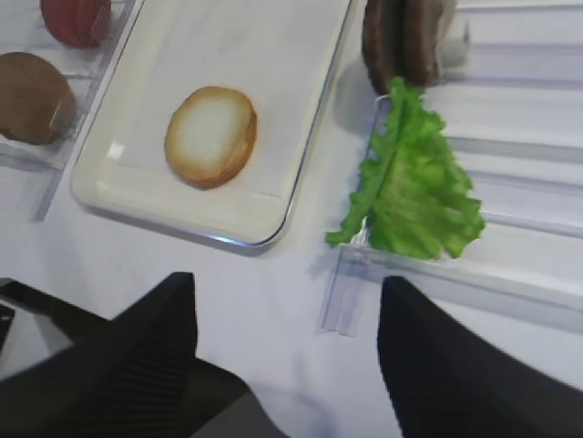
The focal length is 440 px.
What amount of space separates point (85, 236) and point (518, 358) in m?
0.398

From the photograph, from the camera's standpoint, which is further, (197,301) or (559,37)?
(197,301)

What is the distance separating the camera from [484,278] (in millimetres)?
291

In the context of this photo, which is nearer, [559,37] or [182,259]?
[559,37]

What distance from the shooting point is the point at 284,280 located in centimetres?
35.0

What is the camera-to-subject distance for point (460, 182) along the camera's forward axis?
0.752 ft

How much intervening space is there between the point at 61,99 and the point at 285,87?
26.2 centimetres

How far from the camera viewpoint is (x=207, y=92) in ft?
1.372

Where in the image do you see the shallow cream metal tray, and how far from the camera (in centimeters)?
(138, 205), 43.5 centimeters

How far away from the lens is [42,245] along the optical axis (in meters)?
0.478

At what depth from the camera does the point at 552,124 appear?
0.303m

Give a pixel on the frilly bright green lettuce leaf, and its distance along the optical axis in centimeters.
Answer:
[414, 182], 25.6 centimeters

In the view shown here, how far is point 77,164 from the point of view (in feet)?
1.486

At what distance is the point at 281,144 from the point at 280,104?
4.1cm

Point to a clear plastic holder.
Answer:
(351, 284)

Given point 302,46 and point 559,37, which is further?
point 302,46

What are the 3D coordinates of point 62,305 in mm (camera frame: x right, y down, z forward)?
(-238, 103, 461)

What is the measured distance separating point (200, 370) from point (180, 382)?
10.49 inches

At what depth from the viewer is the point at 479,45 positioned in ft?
1.129

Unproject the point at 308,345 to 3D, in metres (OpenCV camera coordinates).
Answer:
(0.010, 0.102, 0.326)
